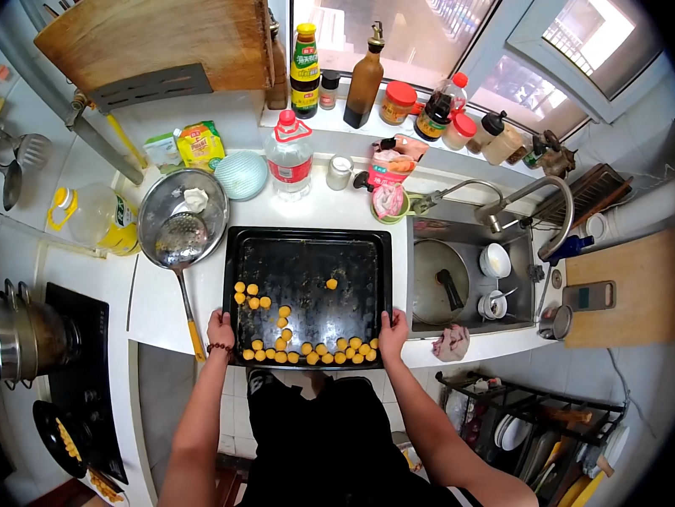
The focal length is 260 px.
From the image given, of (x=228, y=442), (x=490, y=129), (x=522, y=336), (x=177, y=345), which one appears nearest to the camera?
(x=490, y=129)

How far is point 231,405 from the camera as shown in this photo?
1301 mm

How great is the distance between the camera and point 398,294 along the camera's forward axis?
0.690 metres

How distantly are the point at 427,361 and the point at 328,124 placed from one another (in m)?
0.719

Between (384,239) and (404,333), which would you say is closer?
(404,333)

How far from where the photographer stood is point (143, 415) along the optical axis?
23.81 inches

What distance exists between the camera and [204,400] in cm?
37.9

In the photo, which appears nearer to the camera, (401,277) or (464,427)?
(401,277)

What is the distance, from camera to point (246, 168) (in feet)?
2.237

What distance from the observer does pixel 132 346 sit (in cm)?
59.6

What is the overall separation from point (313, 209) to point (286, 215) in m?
0.077

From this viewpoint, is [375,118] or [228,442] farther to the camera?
[228,442]

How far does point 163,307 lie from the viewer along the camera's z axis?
62.5 cm

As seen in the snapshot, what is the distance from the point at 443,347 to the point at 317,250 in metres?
0.465

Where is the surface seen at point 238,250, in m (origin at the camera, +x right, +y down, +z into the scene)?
(-0.261, -0.008, 0.654)

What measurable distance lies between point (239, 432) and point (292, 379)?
55.8 cm

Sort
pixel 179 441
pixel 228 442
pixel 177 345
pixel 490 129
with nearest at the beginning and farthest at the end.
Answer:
1. pixel 179 441
2. pixel 490 129
3. pixel 177 345
4. pixel 228 442

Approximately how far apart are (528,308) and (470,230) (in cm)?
43.4

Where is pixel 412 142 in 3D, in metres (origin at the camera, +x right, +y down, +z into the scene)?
(0.201, -0.289, 0.620)

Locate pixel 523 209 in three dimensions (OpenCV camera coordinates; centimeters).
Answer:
(75.5, -17.1, 83.7)

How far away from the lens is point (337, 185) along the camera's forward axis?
0.711m

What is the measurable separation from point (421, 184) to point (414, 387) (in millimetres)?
599

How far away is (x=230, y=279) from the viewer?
628 millimetres
